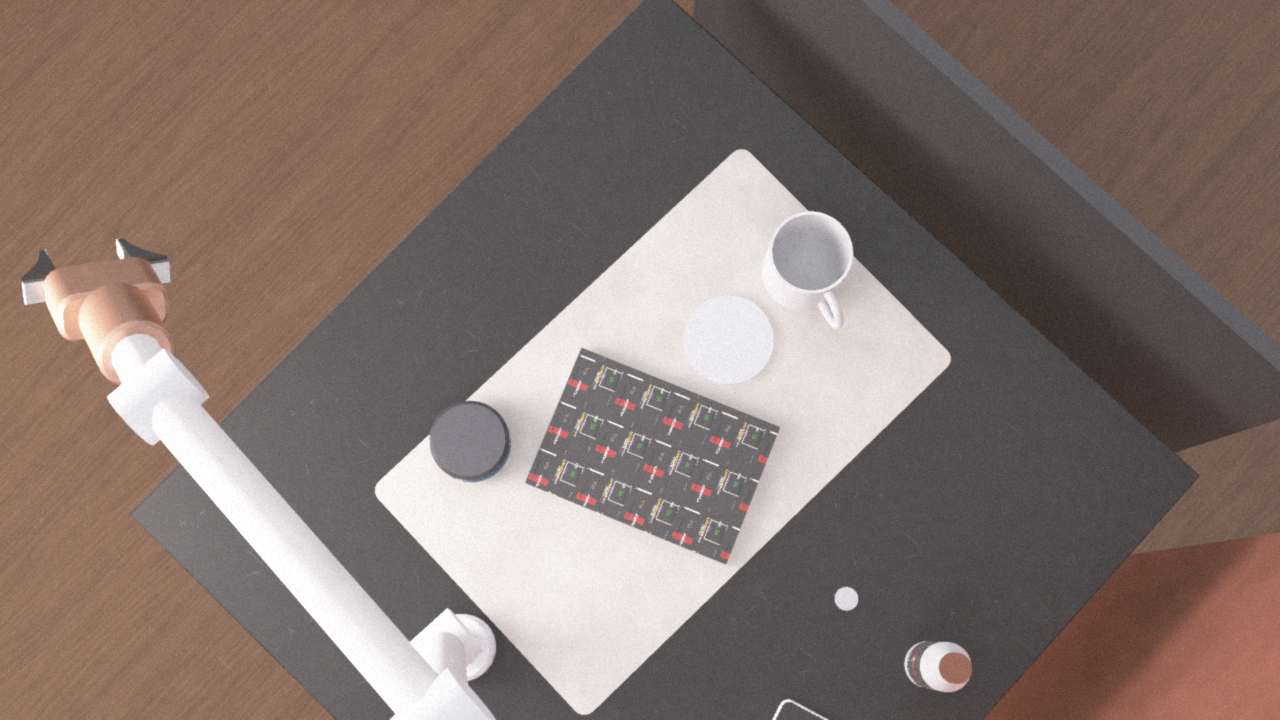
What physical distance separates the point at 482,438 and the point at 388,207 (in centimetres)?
102.5

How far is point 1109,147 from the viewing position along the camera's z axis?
2.677 metres

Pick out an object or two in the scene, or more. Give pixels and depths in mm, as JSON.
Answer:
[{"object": "book", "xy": [653, 455], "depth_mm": 1735}, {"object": "mug", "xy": [808, 264], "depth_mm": 1778}]

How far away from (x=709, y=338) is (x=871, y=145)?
0.384 meters

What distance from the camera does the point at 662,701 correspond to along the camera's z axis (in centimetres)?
170.5

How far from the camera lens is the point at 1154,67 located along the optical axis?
106.29 inches

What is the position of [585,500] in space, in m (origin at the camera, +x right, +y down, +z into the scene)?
(-0.058, 0.150, 1.727)

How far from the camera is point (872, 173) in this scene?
81.07 inches

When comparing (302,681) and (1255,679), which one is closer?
(1255,679)

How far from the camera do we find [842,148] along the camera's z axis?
6.794 feet

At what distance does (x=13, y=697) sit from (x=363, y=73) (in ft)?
3.731

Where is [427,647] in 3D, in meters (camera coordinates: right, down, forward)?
(-0.189, 0.255, 1.437)

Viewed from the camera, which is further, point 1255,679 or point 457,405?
point 457,405

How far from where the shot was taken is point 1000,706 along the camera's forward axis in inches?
86.07

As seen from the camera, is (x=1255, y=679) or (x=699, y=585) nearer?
(x=1255, y=679)

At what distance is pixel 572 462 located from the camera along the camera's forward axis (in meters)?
1.733

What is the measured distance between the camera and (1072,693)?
1.928 meters

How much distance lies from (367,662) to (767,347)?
728 millimetres
